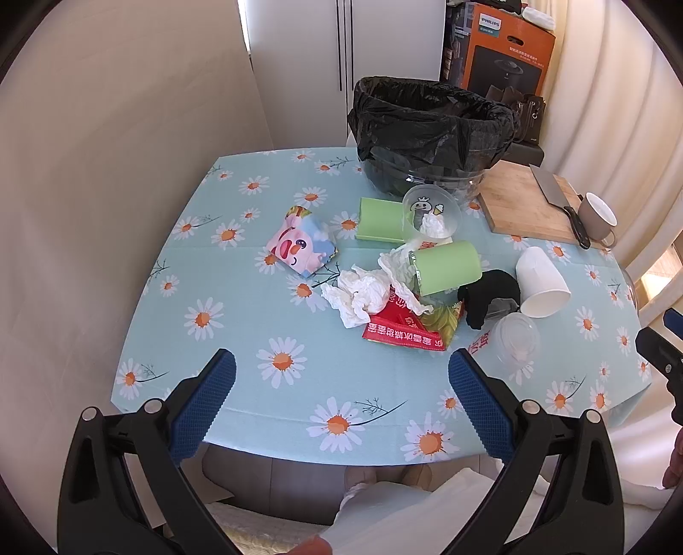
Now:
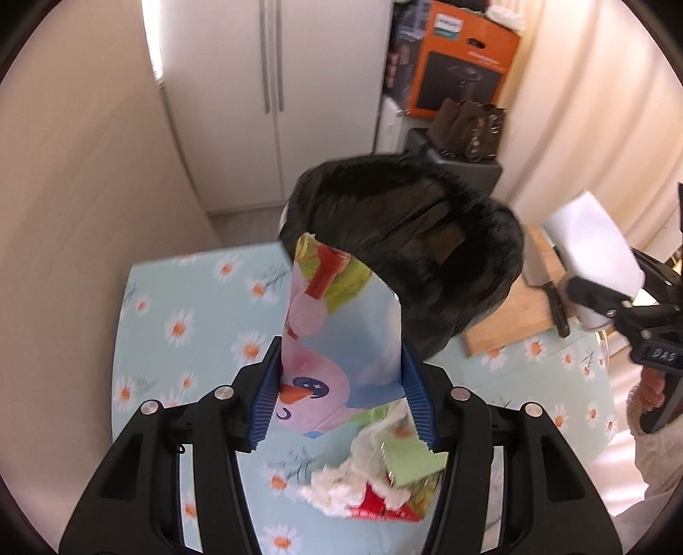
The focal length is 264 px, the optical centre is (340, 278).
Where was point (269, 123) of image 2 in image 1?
[342, 96]
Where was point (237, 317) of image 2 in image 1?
[305, 179]
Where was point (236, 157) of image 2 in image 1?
[309, 127]
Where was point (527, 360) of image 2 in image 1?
[550, 256]
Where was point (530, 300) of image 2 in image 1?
[551, 213]
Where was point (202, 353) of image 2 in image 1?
[269, 198]
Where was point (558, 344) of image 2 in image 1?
[582, 257]
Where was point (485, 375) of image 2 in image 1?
[509, 251]
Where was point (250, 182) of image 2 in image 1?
hidden
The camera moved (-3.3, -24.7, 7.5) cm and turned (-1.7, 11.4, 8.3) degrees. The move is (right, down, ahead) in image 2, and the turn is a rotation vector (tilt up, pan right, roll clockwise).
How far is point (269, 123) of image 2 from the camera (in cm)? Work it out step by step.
Match in image 1: (342, 96)
Lens distortion: too large to triangulate
Depth by eye ≈ 106.1 cm
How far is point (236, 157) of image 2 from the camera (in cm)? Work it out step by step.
Match in image 1: (309, 127)
Lens distortion: too large to triangulate
Depth by eye ≈ 117.2 cm
